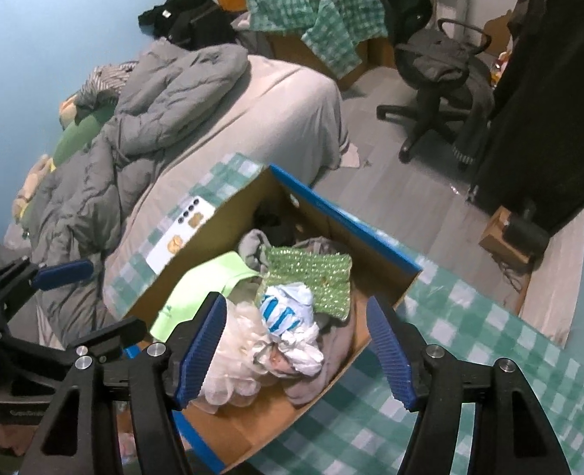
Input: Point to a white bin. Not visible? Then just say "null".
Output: null
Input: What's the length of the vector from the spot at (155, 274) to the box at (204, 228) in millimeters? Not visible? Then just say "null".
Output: Straight line: 186 millimeters.
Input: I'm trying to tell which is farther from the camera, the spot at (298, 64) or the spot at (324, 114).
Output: Farther: the spot at (298, 64)
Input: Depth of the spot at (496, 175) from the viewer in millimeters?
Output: 796 millimeters, roughly.
